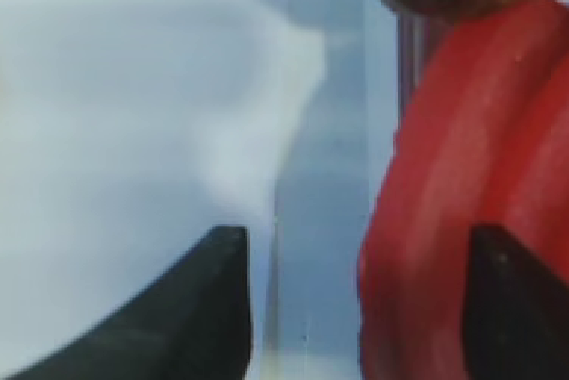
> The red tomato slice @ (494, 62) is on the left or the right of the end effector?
Right.
